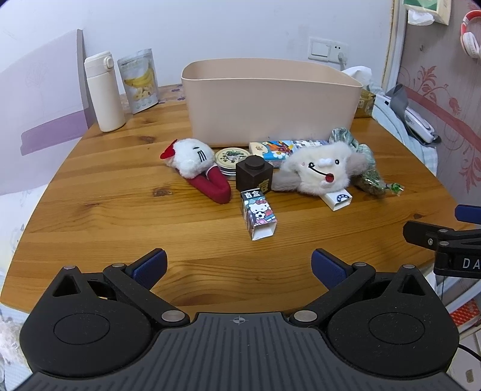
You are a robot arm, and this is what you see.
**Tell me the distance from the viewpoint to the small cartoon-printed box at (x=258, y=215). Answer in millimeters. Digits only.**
223

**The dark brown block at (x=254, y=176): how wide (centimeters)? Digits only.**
4.4

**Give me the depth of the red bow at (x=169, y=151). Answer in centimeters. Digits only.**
28.0

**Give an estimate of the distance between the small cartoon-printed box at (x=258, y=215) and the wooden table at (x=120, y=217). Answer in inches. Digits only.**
6.7

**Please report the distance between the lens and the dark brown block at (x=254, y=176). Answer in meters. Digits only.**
0.246

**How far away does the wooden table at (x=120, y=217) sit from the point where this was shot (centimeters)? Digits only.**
25.3

